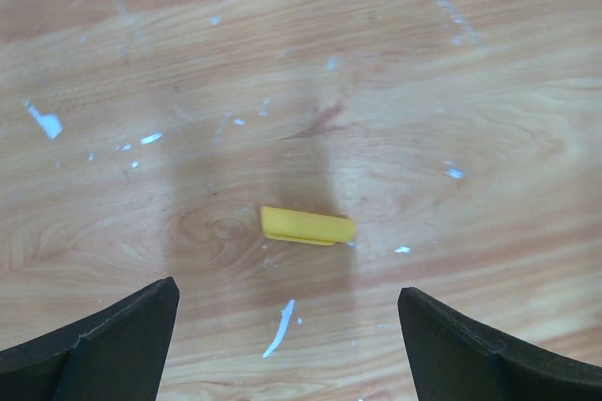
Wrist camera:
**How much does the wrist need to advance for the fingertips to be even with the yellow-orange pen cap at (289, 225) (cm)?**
3.6 cm

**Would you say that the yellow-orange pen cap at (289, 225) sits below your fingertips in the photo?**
no

